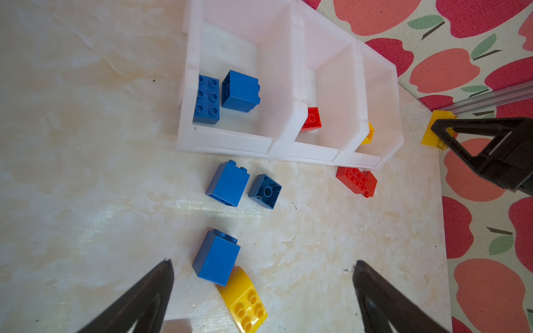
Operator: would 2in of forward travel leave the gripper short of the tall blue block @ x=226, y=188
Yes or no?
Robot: yes
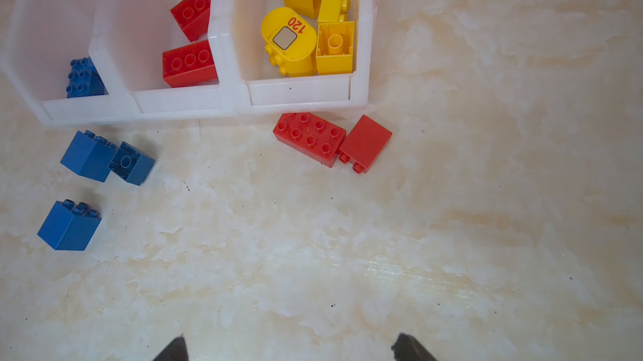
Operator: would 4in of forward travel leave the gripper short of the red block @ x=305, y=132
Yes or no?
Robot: yes
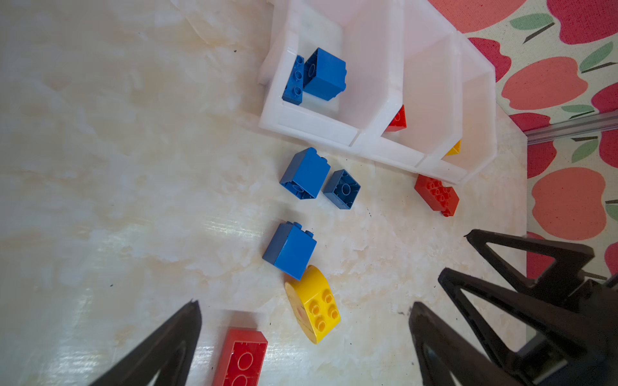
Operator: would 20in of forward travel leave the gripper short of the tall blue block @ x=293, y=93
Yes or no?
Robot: no
